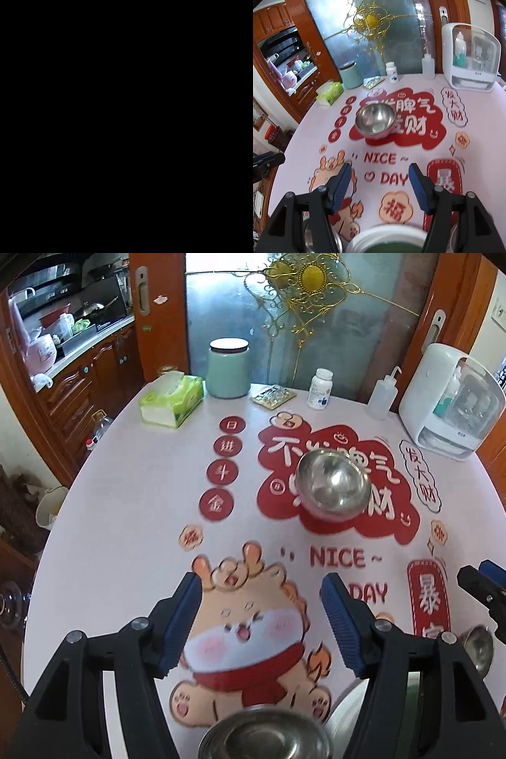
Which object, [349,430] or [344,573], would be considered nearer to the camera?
[344,573]

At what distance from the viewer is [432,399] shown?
15.90 inches

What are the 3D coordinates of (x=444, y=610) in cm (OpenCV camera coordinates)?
(33.7, 18.0, 29.0)

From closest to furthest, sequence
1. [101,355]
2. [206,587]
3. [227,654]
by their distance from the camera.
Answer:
[227,654]
[206,587]
[101,355]

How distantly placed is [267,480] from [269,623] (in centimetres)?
23.6

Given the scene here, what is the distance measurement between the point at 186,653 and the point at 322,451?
35.4 centimetres

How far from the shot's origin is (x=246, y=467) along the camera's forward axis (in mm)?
426

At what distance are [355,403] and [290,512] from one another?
43.9 cm

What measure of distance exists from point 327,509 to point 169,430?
364mm

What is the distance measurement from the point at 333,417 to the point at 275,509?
1.056 feet

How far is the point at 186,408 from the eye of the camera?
48.1 centimetres

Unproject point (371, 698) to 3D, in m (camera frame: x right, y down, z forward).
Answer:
(0.032, 0.052, 0.043)

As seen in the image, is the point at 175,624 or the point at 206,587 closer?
the point at 175,624

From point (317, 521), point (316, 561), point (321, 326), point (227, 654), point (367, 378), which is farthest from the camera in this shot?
point (367, 378)

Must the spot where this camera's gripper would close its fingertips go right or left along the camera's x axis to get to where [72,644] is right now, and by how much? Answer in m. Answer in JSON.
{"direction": "left", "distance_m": 0.069}

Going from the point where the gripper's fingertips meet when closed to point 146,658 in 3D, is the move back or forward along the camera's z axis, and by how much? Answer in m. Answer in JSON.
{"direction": "back", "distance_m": 0.068}

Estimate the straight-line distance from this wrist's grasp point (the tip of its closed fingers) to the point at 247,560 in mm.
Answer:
207

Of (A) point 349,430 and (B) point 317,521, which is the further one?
(A) point 349,430

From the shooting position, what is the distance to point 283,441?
18.63 inches

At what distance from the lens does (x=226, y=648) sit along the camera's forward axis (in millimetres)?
263

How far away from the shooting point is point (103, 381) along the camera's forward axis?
1.222m

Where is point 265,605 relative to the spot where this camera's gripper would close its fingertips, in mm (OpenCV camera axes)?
(13, 90, 169)

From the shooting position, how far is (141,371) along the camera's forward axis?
1653mm

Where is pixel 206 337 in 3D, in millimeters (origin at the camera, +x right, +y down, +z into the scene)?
(-128, -455, 518)

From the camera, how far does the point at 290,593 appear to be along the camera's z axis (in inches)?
12.17

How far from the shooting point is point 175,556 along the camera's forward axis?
327 millimetres

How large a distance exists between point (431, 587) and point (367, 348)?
1.964 feet
